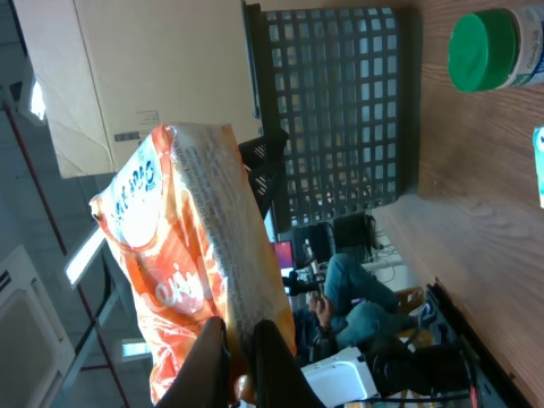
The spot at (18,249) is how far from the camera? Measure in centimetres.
220.1cm or so.
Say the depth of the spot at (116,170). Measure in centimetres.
It's about 95.6cm away.
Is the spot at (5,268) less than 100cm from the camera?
no
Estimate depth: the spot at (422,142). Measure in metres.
Approximately 0.653m.
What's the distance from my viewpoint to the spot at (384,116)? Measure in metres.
About 0.634m from the camera.
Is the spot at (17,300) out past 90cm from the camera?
yes
